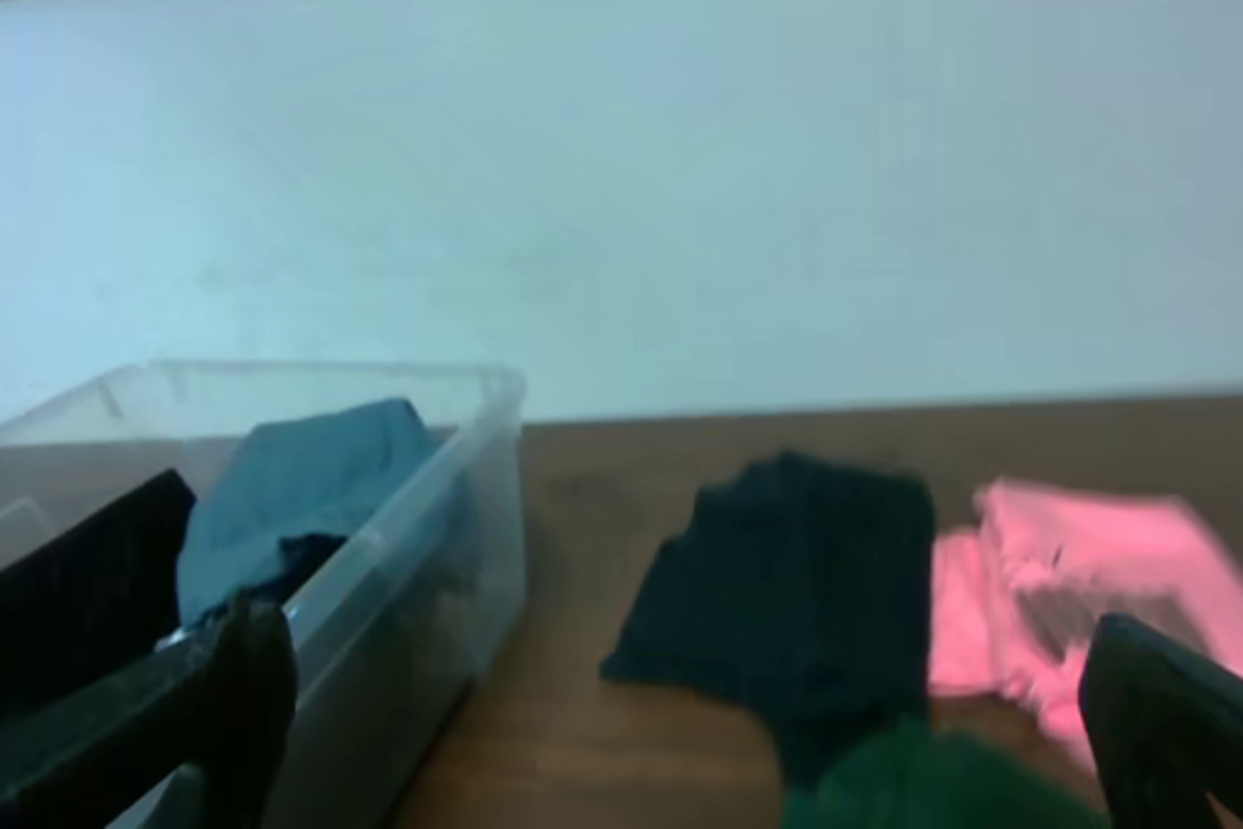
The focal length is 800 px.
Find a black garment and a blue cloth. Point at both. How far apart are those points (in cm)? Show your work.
Black garment: at (779, 618), depth ~ 39.8 cm
Blue cloth: at (318, 468), depth ~ 39.2 cm
Gap across the image ~ 23.9 cm
Depth gap = 39.8 - 39.2 = 0.6 cm
Straight-line distance = sqrt(gap across the image**2 + depth gap**2) = sqrt(23.9**2 + 0.6**2) = 23.9 cm
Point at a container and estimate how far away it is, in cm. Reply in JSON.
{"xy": [402, 616], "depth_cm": 32.6}
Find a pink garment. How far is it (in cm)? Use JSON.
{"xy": [1069, 542], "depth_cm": 40.4}
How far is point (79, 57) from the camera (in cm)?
57.9
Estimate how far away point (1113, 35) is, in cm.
52.6
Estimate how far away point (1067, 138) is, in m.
0.554
